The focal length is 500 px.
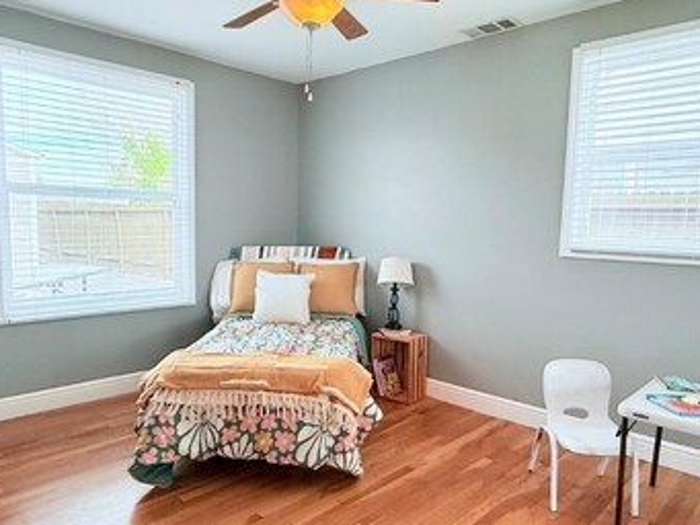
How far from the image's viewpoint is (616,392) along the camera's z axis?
2864mm

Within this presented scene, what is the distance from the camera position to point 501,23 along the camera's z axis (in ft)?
10.5

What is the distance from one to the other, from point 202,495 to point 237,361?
65cm

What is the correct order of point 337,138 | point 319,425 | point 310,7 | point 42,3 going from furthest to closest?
point 337,138
point 42,3
point 319,425
point 310,7

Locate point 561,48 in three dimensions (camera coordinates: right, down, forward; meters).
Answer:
(1.28, -1.29, 3.07)

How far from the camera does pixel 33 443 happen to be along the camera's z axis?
2.83 m

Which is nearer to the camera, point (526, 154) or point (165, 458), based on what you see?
point (165, 458)

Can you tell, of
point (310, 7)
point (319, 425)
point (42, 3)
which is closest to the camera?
point (310, 7)

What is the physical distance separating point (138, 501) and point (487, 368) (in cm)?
229

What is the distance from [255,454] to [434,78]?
112 inches

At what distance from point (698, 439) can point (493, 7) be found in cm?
266

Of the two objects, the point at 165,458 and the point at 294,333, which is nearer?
the point at 165,458

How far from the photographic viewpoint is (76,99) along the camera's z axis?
3376mm

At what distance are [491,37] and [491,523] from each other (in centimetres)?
293

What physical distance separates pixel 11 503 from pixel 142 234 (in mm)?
2011

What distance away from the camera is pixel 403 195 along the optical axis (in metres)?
3.94

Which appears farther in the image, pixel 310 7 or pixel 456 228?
pixel 456 228

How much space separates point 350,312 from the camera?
3.81 m

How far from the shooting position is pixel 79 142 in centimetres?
340

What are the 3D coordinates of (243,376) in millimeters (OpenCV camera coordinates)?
(-525, 566, 2444)

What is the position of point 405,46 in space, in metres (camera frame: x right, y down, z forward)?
(0.40, -1.55, 3.66)

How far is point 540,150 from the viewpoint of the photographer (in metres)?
3.18

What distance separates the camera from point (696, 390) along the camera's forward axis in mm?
2285
